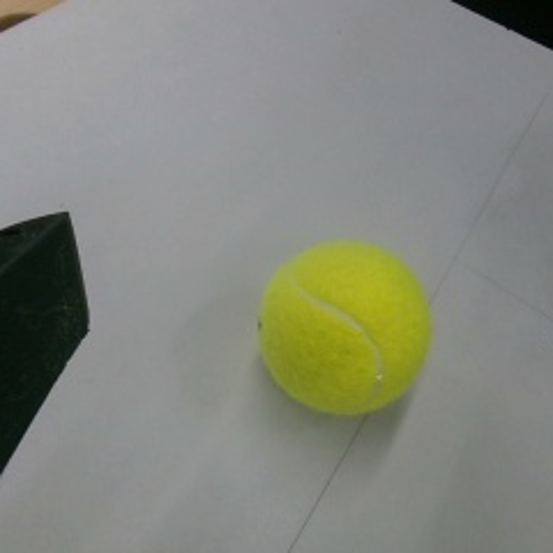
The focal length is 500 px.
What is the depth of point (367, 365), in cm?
16.7
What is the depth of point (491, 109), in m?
0.348
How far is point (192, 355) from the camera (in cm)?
21.2
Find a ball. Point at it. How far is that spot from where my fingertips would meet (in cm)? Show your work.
Where the fingertips would meet: pixel (312, 254), depth ≈ 10.8 cm
Ball: pixel (346, 326), depth ≈ 16.6 cm
Forward = object depth - fingertip depth = 16.6 - 10.8 = 5.8 cm
Right of the fingertips ≈ 1.4 cm
Down from the fingertips ≈ 2.1 cm
Total distance = √(forward² + right² + down²) = √(5.8² + 1.4² + 2.1²) = 6.3 cm
